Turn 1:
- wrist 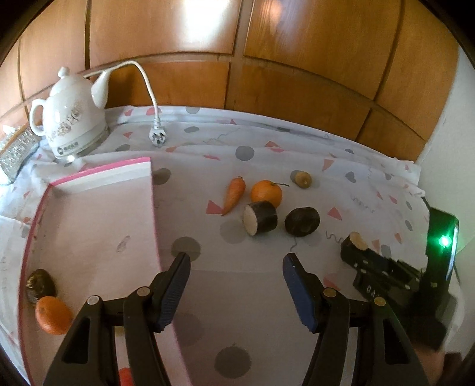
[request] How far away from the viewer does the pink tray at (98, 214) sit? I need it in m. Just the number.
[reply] 0.181
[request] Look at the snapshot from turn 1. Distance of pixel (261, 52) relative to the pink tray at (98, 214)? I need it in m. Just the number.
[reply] 0.416
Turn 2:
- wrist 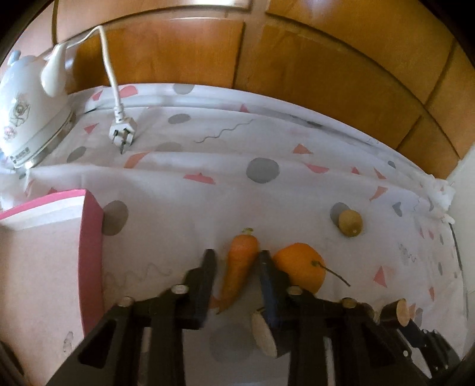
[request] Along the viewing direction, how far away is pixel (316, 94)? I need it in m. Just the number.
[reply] 0.237
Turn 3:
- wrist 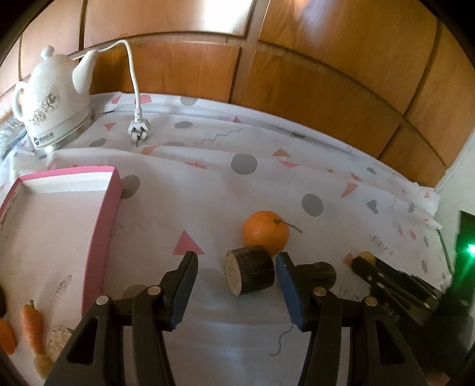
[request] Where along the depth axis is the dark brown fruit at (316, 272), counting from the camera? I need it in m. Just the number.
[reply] 0.122
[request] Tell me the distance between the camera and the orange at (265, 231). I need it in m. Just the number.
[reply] 0.144
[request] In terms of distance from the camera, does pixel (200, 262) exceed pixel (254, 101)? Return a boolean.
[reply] false
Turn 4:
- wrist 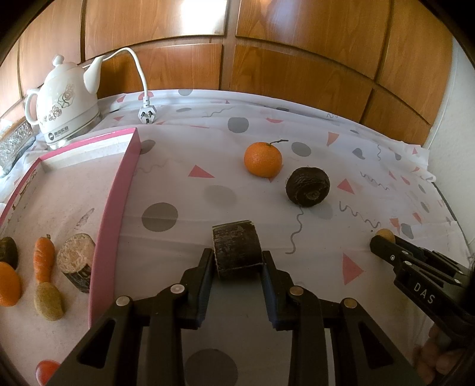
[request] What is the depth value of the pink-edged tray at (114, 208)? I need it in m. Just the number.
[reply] 0.113
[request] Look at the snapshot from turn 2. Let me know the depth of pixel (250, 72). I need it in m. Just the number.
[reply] 0.221
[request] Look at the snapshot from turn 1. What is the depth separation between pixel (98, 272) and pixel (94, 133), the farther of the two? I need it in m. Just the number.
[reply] 0.126
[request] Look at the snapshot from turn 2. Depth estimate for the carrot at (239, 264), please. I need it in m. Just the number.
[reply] 0.112
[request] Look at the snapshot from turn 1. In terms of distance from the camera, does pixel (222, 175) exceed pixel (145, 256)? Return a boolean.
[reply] true
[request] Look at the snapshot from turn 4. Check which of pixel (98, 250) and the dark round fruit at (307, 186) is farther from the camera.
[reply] dark round fruit at (307, 186)
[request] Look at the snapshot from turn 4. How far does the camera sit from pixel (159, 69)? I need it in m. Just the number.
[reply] 0.295
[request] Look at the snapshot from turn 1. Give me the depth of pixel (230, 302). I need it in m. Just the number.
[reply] 0.151
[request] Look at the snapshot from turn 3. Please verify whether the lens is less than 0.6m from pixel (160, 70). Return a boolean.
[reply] true
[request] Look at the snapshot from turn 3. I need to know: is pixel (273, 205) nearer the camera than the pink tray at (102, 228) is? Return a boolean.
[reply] false
